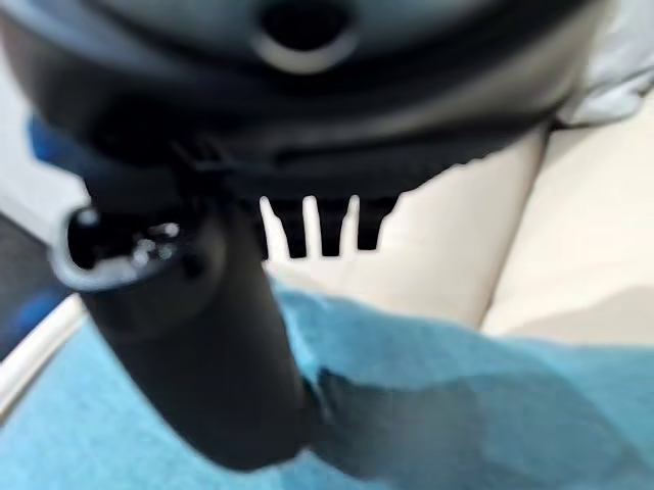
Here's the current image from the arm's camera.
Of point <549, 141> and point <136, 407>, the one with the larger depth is point <549, 141>.
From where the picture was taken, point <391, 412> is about 14.1 cm away.
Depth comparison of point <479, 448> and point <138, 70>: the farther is point <479, 448>.
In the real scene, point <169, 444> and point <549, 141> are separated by 60.2 cm, point to point.
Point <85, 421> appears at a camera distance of 15.0 cm.
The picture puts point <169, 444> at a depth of 13.7 cm.
